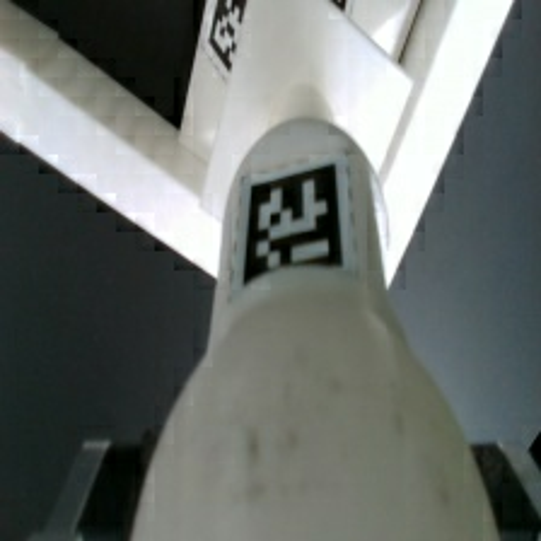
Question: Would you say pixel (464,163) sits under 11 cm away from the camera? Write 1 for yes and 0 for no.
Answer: 0

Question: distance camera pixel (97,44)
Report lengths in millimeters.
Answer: 184 mm

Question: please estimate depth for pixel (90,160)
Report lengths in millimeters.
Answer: 166 mm

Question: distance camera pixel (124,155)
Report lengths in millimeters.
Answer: 166 mm

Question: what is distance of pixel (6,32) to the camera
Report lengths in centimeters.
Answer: 16.2 cm

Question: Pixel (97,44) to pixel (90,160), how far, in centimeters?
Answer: 3.9 cm

